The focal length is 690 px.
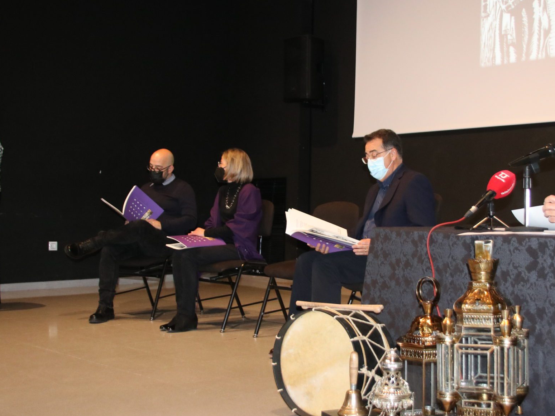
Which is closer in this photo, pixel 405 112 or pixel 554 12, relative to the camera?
pixel 554 12

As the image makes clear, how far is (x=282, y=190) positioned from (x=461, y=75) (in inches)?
103

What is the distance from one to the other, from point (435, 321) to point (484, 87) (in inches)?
159

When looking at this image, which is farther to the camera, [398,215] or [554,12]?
[554,12]

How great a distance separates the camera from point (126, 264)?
5075mm

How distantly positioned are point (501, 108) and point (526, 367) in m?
4.12

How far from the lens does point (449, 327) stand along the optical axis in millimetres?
1875

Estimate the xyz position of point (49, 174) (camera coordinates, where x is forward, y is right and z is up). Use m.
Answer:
(7.02, -2.26, 0.34)

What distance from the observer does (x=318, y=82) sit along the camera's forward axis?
23.8 feet

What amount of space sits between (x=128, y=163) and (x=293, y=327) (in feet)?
17.9

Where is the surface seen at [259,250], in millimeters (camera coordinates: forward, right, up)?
(5205, -130, -320)

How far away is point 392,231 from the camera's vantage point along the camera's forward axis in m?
2.49

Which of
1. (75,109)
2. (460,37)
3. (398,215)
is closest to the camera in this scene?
(398,215)

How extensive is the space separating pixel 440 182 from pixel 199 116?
3193 mm

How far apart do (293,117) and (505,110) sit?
2679mm

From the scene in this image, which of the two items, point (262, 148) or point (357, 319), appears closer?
point (357, 319)

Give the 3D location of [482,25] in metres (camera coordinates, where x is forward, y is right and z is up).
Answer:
(5.65, 1.70, 1.51)

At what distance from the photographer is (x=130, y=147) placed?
24.9 ft

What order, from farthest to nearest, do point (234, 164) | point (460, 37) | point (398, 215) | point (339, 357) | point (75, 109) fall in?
point (75, 109), point (460, 37), point (234, 164), point (398, 215), point (339, 357)

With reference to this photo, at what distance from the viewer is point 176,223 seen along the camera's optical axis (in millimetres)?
5088

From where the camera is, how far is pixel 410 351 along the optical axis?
2092mm

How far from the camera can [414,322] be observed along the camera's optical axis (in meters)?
2.12

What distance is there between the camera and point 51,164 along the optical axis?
7.02m
